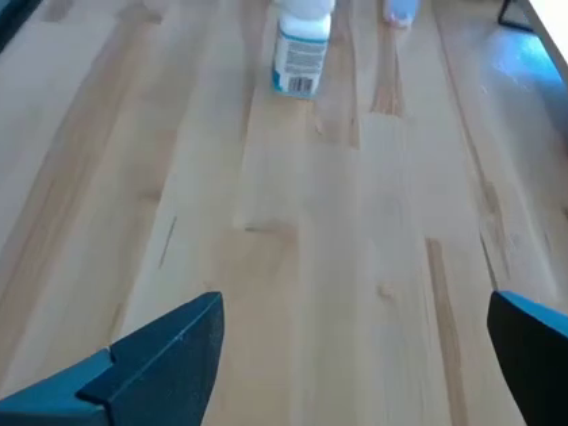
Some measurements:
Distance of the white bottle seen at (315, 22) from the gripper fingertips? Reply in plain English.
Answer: Distance from the fingertips to the white bottle seen at (315, 22): 276 mm.
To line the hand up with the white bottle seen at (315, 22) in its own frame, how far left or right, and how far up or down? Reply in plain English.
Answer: Move the gripper 21 mm left and 94 mm up.
